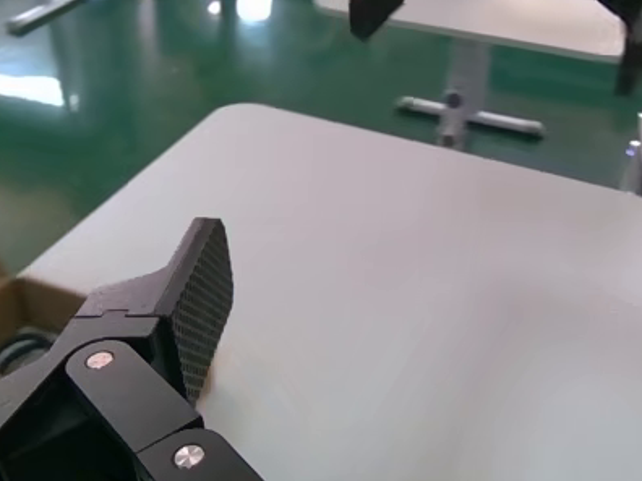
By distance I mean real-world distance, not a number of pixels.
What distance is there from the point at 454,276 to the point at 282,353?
198 millimetres

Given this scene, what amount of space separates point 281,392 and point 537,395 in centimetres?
21.4

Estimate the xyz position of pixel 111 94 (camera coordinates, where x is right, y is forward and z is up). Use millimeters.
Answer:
(-771, 2691, 546)

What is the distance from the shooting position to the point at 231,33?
320.3 centimetres

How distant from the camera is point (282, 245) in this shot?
74.8 cm

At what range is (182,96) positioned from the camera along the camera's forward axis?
106.42 inches

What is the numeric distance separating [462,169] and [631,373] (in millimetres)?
353

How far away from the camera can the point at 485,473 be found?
530 mm

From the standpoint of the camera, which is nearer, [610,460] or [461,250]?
[610,460]

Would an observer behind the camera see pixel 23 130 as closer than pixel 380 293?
No

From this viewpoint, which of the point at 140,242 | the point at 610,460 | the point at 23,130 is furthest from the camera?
the point at 23,130

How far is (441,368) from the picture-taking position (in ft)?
2.014

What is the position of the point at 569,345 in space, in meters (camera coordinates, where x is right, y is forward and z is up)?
(0.230, 0.635, -0.097)

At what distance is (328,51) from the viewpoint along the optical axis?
307.6cm

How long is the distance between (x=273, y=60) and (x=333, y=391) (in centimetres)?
254.8

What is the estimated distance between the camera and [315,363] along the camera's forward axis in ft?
2.025

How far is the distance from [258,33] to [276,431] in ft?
9.444

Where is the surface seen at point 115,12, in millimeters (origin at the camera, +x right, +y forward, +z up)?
(-958, 3384, 1082)

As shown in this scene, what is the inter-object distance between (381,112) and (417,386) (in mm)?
2116

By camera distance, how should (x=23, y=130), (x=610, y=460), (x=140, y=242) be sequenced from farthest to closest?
(x=23, y=130) → (x=140, y=242) → (x=610, y=460)

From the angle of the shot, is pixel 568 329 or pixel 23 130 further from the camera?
pixel 23 130

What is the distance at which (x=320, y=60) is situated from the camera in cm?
298.7

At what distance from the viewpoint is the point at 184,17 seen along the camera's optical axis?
11.030 feet
